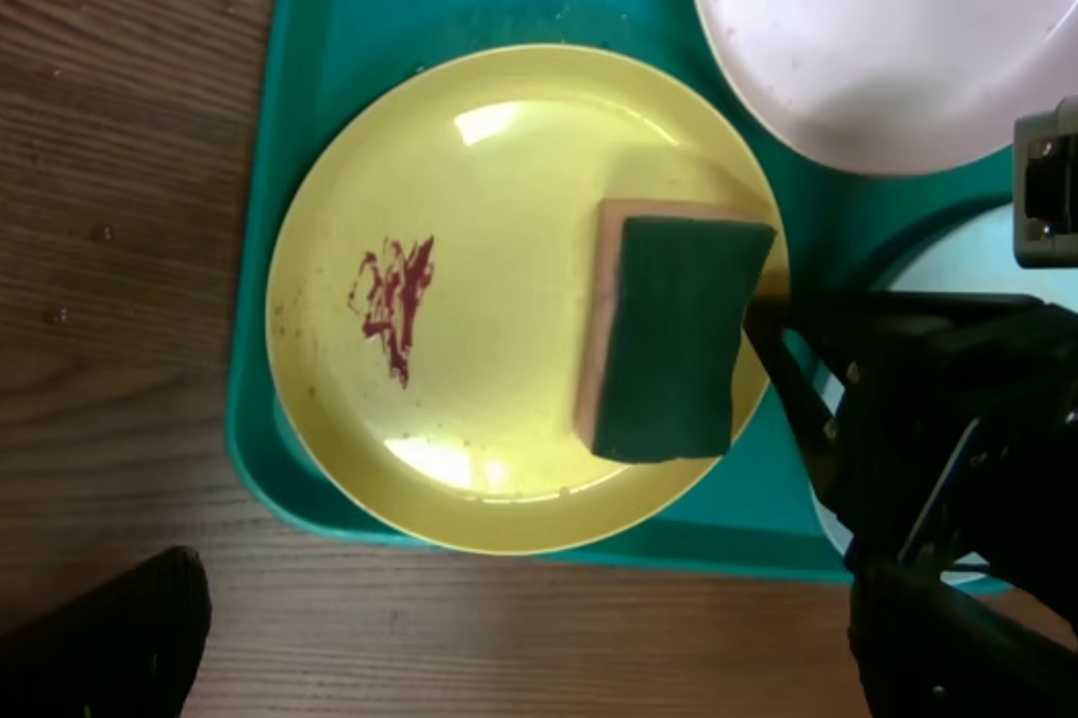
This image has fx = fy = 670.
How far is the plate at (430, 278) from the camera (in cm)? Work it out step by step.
True span ≈ 18.5 cm
Opposite edges: (439, 544), (581, 47)
Apparent span = sqrt((581 - 439)^2 + (544 - 47)^2) = 517 px
Distance from the camera = focal length * true span / apparent span = 670 * 18.5 / 517 = 24.0 cm
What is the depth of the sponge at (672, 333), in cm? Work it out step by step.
True span ≈ 5.4 cm
Opposite edges: (591, 324), (740, 342)
Apparent span = sqrt((740 - 591)^2 + (342 - 324)^2) = 150 px
Distance from the camera = focal length * true span / apparent span = 670 * 5.4 / 150 = 24.1 cm
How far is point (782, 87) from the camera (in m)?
0.241
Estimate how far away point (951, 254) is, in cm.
27.5
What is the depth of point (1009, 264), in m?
0.285
